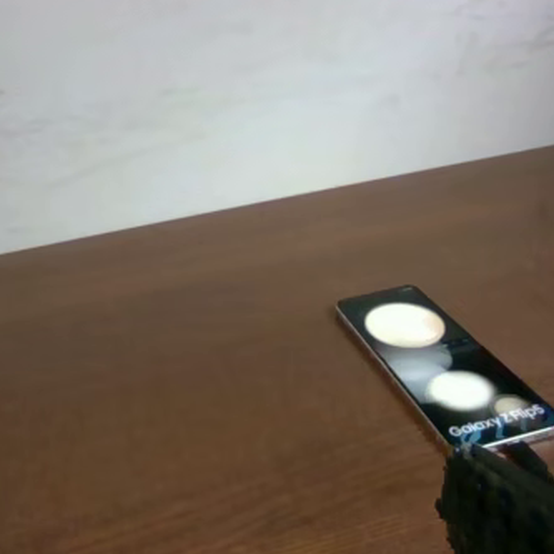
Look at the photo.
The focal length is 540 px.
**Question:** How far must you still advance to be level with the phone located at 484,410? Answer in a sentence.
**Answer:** The phone located at 484,410 lies ahead of the gripper tips, along the gripper axis, by 0.184 meters.

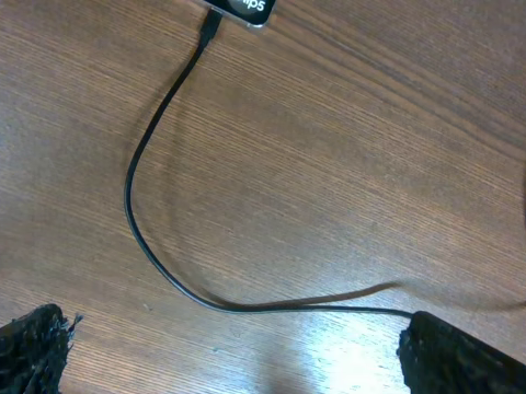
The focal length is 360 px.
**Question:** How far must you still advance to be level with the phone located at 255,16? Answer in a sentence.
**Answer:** The phone located at 255,16 lies ahead of the gripper tips, along the gripper axis, by 0.213 meters.

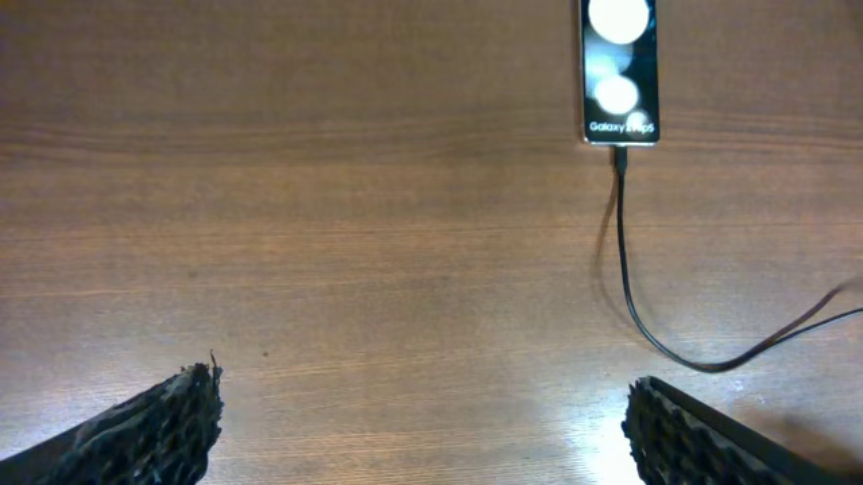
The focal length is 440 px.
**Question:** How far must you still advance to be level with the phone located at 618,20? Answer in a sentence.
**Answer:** The phone located at 618,20 lies ahead of the gripper tips, along the gripper axis, by 0.363 meters.

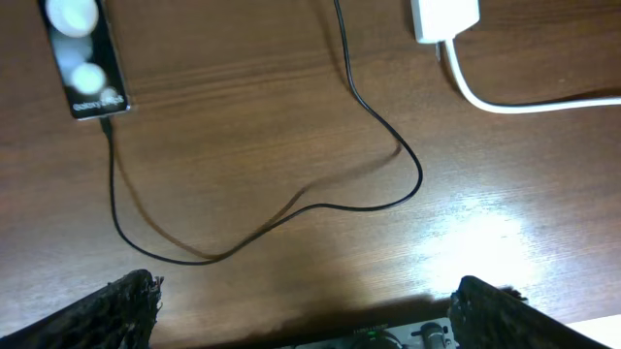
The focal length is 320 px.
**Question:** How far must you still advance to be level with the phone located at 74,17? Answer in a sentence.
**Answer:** The phone located at 74,17 lies ahead of the gripper tips, along the gripper axis, by 0.319 meters.

